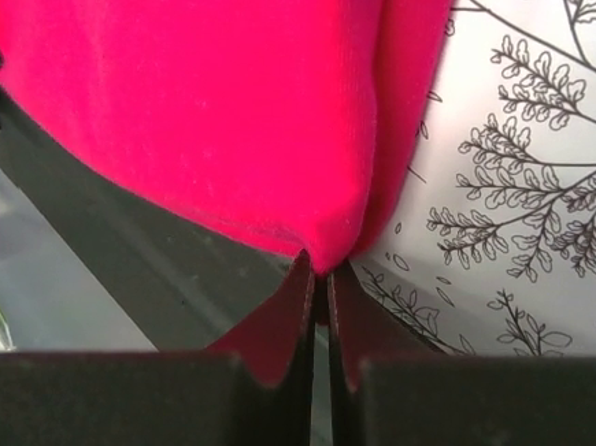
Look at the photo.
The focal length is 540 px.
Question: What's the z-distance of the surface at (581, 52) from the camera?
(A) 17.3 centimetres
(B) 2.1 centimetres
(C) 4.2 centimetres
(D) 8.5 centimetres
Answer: D

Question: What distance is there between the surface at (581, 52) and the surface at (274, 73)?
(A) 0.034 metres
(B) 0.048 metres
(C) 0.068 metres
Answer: C

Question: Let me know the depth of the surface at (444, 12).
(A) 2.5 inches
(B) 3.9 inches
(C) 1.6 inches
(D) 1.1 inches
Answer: B

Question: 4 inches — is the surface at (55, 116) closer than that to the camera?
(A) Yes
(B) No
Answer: B

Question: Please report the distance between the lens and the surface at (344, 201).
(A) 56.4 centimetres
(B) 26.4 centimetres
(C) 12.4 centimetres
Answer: C

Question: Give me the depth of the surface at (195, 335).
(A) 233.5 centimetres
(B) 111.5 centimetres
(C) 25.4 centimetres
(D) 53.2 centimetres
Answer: C

